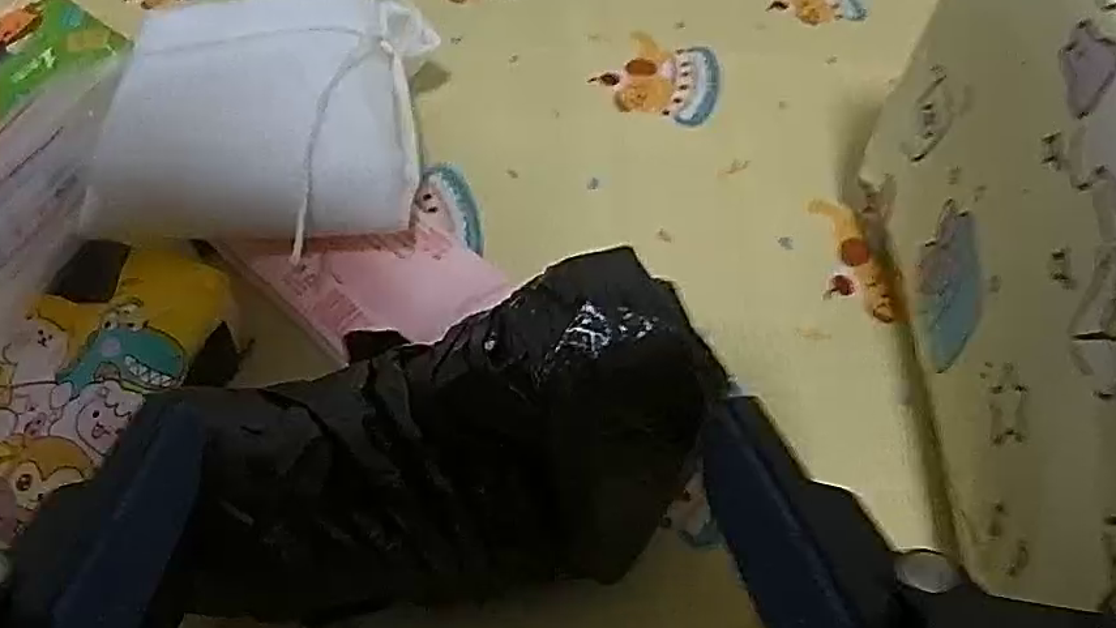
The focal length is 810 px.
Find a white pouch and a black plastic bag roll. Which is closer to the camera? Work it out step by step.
White pouch: at (256, 119), depth: about 16.9 cm
Black plastic bag roll: at (524, 449), depth: about 12.0 cm
Comparison: 12.0 < 16.9
Answer: black plastic bag roll
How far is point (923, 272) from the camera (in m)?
0.148
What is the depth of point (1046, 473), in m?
0.093
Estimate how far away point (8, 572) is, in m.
0.068
